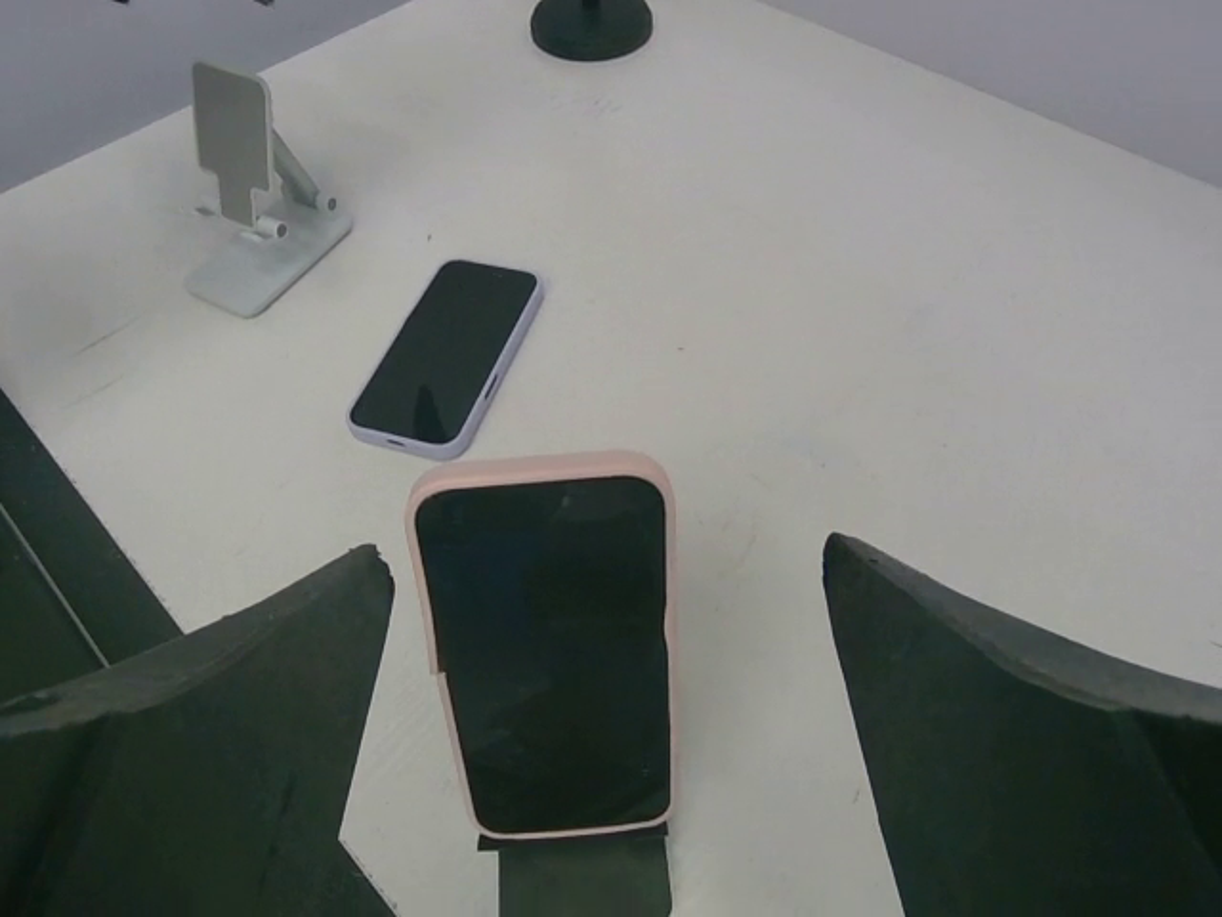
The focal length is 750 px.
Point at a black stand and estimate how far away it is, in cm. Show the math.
Pixel: (571, 877)
Opposite edges: (498, 883), (669, 870)
Size in pixels = √((669 - 498)² + (883 - 870)²) = 171 px
Physical size ≈ 7.0 cm
Distance from the camera = focal length × physical size / size in pixels = 750 × 7.0 / 171 = 30.7 cm
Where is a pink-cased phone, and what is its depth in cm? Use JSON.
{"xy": [548, 640], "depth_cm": 22.3}
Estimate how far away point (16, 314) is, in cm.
49.8
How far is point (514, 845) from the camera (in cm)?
30.7
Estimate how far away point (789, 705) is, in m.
0.343
